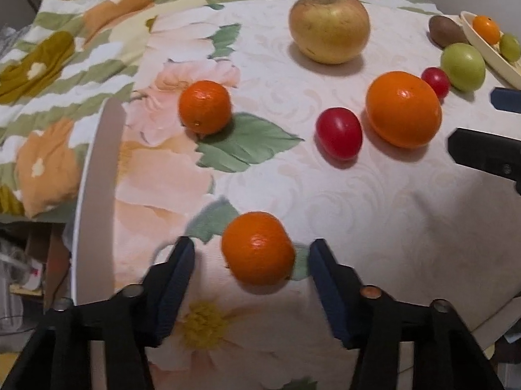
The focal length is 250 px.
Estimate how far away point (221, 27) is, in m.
0.240
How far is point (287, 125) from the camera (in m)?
0.174
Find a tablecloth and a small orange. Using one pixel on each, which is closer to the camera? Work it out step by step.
Tablecloth: at (337, 190), depth ≈ 15.1 cm
Small orange: at (258, 247), depth ≈ 10.6 cm
Depths: 10.6 < 15.1
Answer: small orange
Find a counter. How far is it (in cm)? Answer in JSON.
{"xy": [399, 214], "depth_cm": 14.1}
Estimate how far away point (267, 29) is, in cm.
23.5
